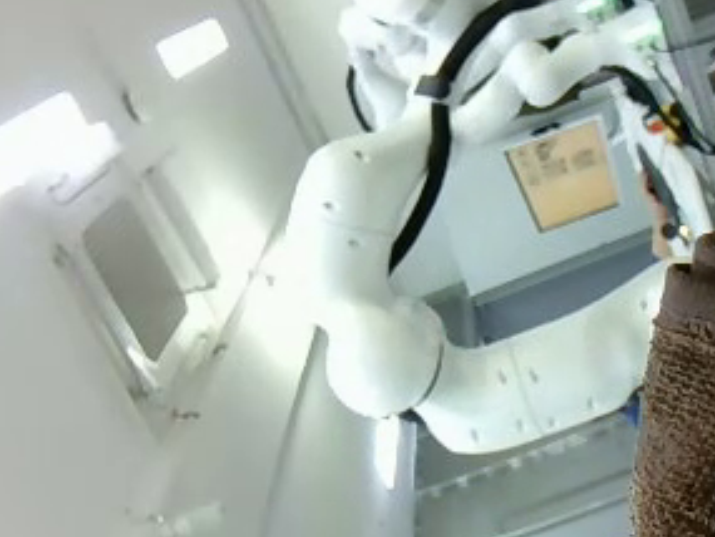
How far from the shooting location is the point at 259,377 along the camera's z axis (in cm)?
380.2

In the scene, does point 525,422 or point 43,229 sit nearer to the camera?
point 525,422

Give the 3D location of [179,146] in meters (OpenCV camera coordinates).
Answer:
(-0.779, -0.529, 3.916)

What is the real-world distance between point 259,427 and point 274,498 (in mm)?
303

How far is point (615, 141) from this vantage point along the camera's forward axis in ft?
10.331

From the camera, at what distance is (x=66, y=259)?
274.6 cm

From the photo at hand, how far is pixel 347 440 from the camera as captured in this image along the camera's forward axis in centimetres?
441.5

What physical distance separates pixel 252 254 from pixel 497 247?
182.8 centimetres

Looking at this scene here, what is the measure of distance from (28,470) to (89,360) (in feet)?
1.678

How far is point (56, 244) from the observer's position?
2.737 meters

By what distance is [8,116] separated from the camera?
108.23 inches

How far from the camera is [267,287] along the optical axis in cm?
426.2

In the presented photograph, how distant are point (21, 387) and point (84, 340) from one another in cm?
39.7

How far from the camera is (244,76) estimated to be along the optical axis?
508.9 centimetres

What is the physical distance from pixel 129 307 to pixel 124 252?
21.6cm

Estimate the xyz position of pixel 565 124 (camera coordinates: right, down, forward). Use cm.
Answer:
(71.6, -51.1, 311.4)

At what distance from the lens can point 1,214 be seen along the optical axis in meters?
2.542

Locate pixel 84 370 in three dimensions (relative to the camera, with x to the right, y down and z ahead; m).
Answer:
(-0.828, 0.292, 2.667)

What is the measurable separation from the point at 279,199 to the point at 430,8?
4.060 meters
